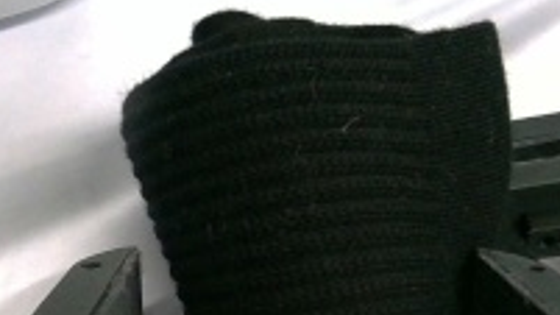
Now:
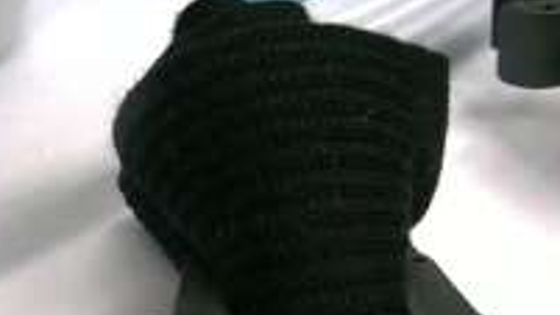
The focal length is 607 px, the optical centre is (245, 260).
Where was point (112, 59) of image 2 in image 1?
[189, 4]
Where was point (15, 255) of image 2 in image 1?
[93, 194]
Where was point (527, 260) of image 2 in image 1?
out of view
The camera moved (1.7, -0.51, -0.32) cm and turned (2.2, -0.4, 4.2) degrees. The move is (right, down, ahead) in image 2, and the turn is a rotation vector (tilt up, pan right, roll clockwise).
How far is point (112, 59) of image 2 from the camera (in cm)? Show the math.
In image 1: (189, 4)
Lens distortion: small
Without the rotation = (189, 4) rotated by (-2.2, 0.4, -4.2) degrees = (177, 36)
Disparity in x = 177 - 112 = 65 px
Pixels from centre = 177 - 245 = -68 px
Depth = (focal length * move right - pixels from centre * move ahead) / disparity = (607 * 1.7 - (-68) * (-0.32)) / 65 = (1031.9 - 21.76) / 65 = 1010.14 / 65 = 15.5 cm
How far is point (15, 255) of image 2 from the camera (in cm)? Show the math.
In image 1: (93, 194)
Lens distortion: small
Without the rotation = (93, 194) rotated by (-2.2, 0.4, -4.2) degrees = (94, 229)
Disparity in x = 94 - 15 = 79 px
Pixels from centre = 94 - 245 = -151 px
Depth = (focal length * move right - pixels from centre * move ahead) / disparity = (607 * 1.7 - (-151) * (-0.32)) / 79 = (1031.9 - 48.32) / 79 = 983.58 / 79 = 12.5 cm
